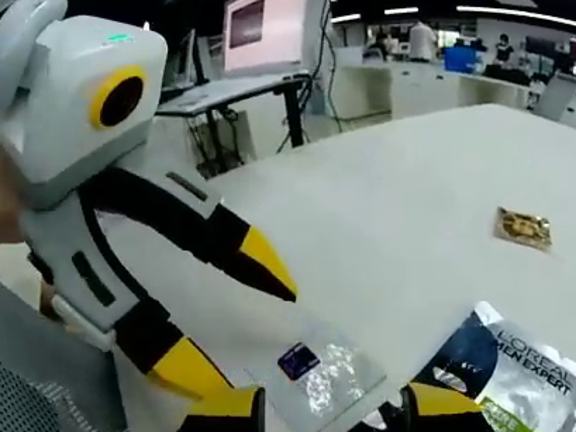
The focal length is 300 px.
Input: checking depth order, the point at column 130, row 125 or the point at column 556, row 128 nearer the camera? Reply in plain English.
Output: Measured from the camera, the closer of the point at column 130, row 125 and the point at column 556, row 128 is the point at column 130, row 125.
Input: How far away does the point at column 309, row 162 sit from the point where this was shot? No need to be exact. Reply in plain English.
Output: Looking through the camera, the point at column 309, row 162 is about 47 cm away.
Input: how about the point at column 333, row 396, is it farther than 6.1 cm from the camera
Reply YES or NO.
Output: YES
